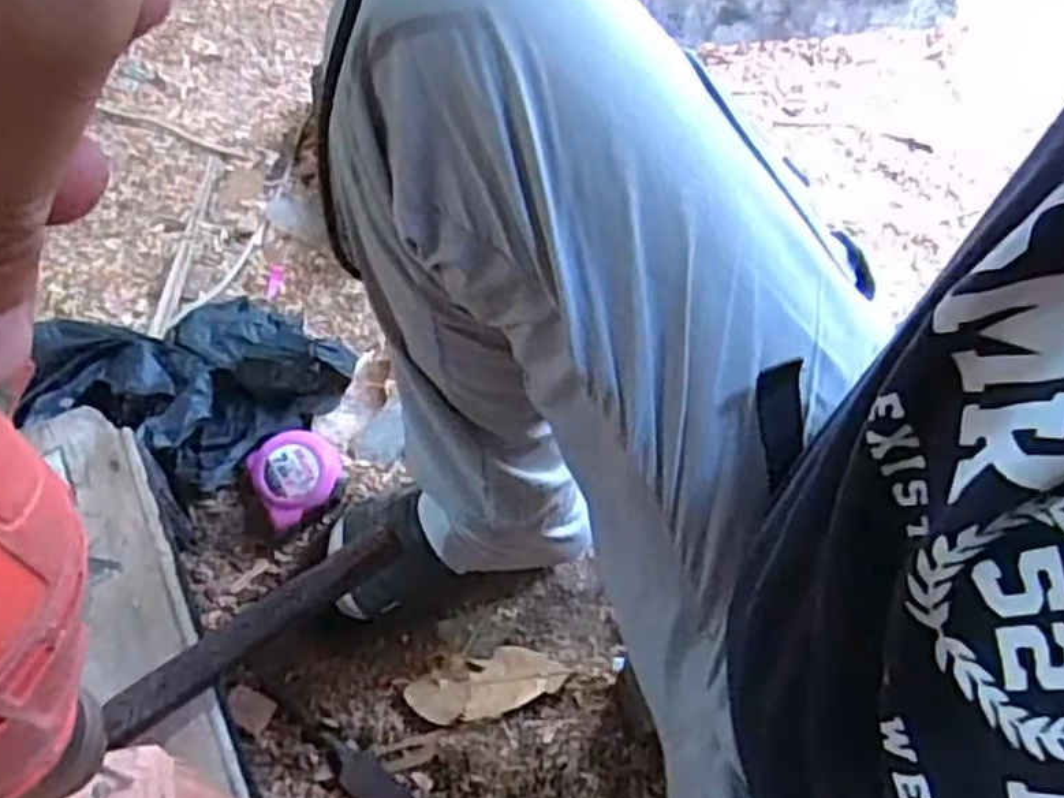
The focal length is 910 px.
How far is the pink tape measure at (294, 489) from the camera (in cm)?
81.7
